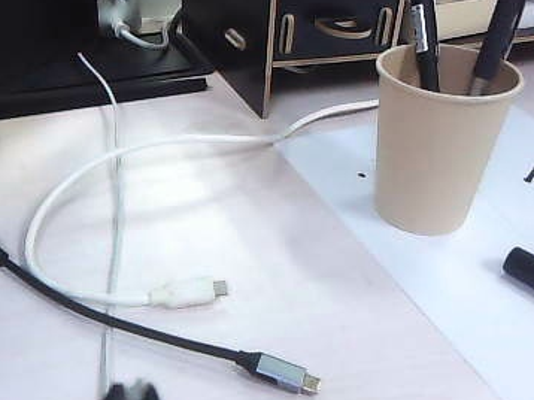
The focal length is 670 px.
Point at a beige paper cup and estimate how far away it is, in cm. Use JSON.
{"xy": [436, 135], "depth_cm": 35.5}
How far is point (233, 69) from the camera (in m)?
0.560
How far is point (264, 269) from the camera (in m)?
0.363
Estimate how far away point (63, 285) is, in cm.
34.9
